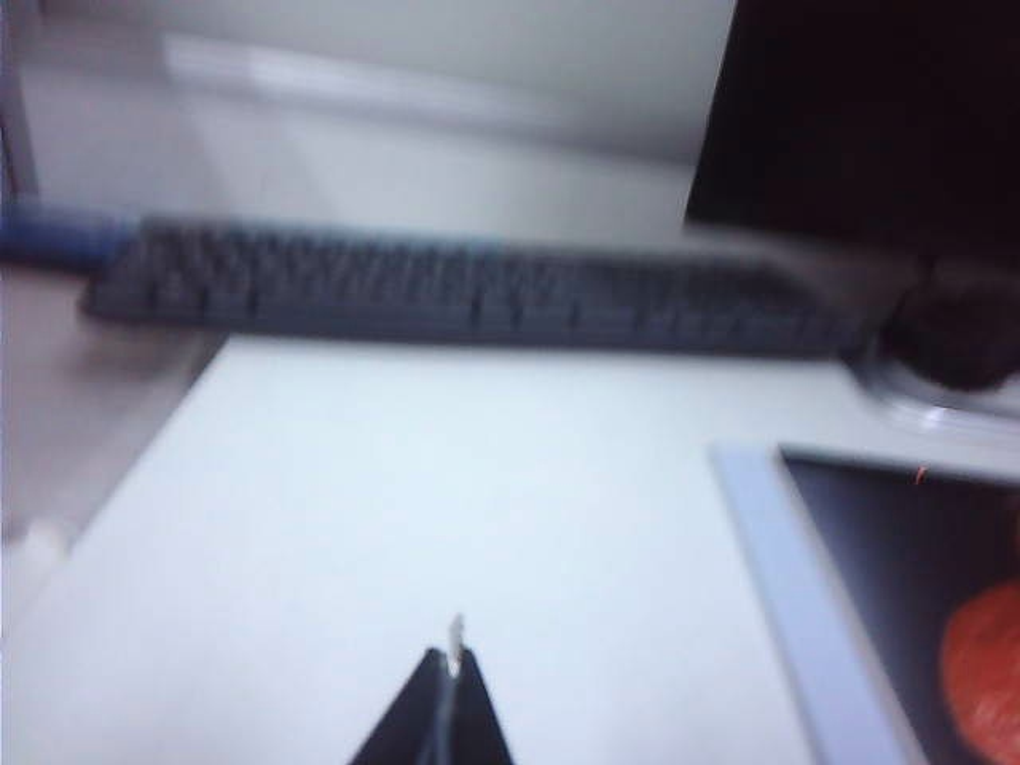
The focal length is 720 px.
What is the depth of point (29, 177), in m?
0.558
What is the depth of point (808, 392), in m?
0.418
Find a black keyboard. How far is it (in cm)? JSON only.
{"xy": [207, 274], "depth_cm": 38.7}
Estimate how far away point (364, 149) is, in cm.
55.9
